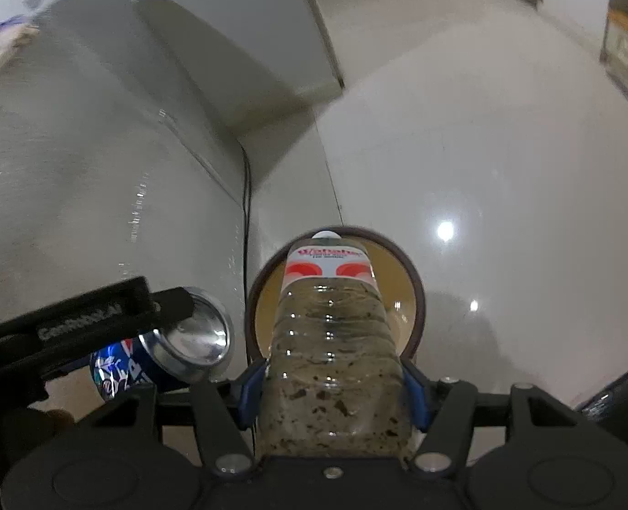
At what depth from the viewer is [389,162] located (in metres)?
0.850

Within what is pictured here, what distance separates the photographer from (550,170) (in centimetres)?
68.2

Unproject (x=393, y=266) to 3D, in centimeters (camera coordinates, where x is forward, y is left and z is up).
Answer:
(44.9, -10.7, -1.5)

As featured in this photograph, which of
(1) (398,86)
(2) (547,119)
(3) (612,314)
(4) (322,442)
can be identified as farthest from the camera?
(1) (398,86)

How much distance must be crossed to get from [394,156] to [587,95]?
0.728m

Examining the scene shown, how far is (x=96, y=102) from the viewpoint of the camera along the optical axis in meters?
0.422

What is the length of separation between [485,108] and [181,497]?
41.89 inches

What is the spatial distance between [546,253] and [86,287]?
2.674 ft

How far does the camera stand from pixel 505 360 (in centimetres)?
54.1

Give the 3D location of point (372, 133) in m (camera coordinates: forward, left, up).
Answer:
(0.922, -0.161, 0.351)

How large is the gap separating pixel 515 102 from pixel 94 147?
1.049 meters

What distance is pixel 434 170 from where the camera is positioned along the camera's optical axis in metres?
0.793

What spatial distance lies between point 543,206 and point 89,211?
34.35 inches

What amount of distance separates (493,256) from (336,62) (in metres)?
0.781

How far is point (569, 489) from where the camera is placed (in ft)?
0.112

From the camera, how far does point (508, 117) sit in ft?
2.615

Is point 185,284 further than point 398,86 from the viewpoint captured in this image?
No

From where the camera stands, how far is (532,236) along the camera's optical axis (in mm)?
630

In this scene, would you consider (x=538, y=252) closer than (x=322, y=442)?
No

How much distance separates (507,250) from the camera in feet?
2.095

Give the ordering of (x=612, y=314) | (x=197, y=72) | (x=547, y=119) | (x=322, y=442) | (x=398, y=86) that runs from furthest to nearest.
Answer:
(x=398, y=86) → (x=197, y=72) → (x=547, y=119) → (x=612, y=314) → (x=322, y=442)

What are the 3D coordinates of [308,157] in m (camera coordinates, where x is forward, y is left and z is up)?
(0.948, 0.017, 0.280)
